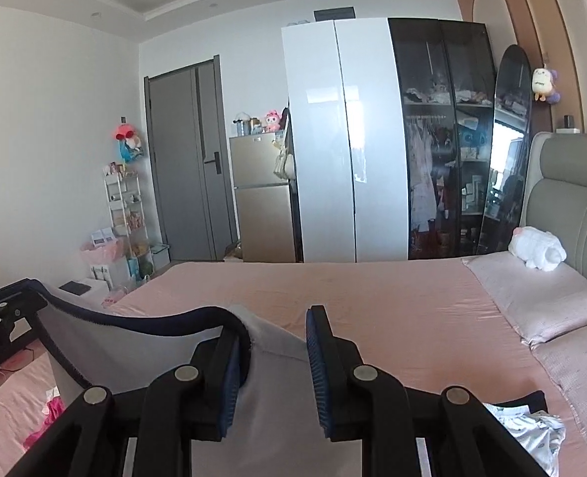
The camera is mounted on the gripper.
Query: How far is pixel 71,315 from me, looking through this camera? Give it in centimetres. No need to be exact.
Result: 15 centimetres
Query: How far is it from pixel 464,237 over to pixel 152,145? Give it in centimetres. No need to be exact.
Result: 297 centimetres
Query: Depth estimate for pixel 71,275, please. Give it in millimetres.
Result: 1928 millimetres
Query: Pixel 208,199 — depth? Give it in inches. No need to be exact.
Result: 112 inches
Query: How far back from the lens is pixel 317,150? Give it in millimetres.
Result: 2059 millimetres
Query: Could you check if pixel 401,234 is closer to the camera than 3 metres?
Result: yes
